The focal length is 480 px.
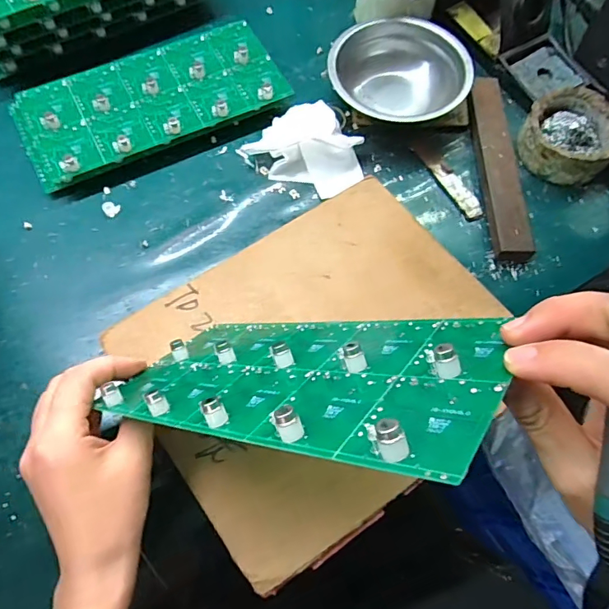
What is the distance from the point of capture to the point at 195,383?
262 millimetres

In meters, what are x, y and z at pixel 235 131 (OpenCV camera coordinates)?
(-0.065, -0.165, 0.458)

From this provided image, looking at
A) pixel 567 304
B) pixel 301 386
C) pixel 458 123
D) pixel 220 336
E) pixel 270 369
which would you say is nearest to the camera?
pixel 567 304

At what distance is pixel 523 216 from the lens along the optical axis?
40.2 cm

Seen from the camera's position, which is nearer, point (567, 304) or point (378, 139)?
point (567, 304)

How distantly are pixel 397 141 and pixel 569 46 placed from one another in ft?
0.80

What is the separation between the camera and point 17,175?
0.43 m

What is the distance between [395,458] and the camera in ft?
0.50

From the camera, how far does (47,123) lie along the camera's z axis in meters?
0.42

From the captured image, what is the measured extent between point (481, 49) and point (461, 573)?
20.96 inches

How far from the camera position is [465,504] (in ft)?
1.68

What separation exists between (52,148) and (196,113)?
126mm

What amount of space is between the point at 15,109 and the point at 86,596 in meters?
0.41

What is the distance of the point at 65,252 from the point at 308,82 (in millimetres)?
288

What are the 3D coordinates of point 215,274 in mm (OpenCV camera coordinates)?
(-70, -23, 375)

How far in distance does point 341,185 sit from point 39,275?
26.4 centimetres

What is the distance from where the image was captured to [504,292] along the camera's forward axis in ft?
1.29

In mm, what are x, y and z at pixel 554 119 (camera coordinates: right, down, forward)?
(239, -177, 454)

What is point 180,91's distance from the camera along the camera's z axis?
0.45 meters

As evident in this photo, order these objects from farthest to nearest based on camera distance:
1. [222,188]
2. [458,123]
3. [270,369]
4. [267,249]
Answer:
[458,123] > [222,188] > [267,249] > [270,369]

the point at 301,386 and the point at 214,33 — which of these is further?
the point at 214,33

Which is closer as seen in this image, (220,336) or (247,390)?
(247,390)

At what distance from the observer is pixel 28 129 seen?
1.399ft
